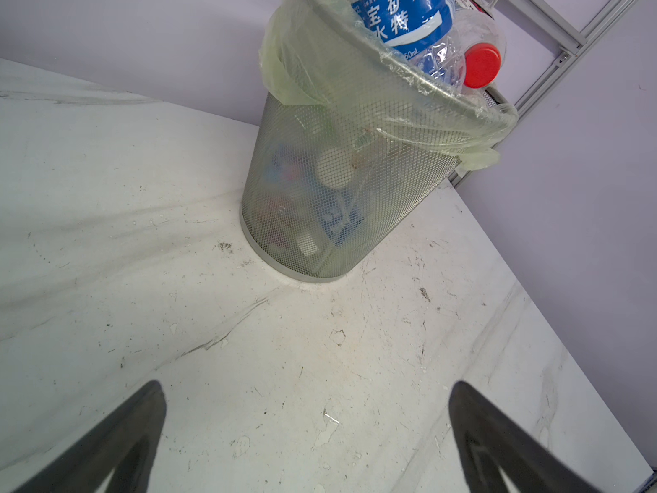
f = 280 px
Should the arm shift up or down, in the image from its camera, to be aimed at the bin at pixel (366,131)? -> Up
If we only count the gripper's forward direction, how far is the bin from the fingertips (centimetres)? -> 19.0cm
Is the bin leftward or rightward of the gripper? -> Right
